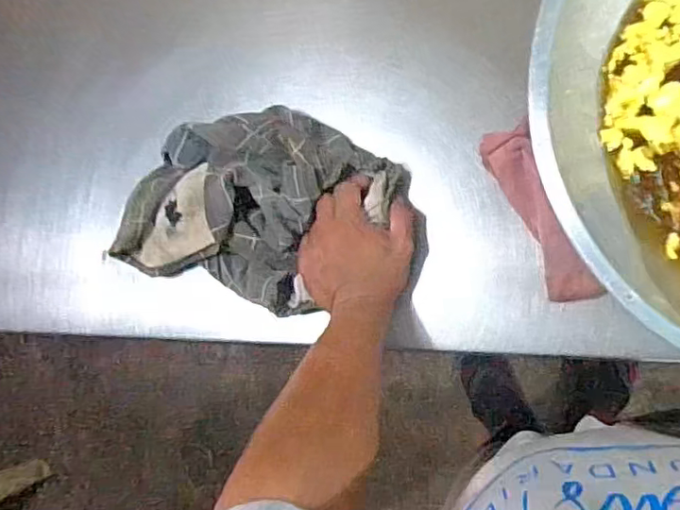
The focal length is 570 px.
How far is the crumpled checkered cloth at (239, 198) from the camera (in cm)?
56.5
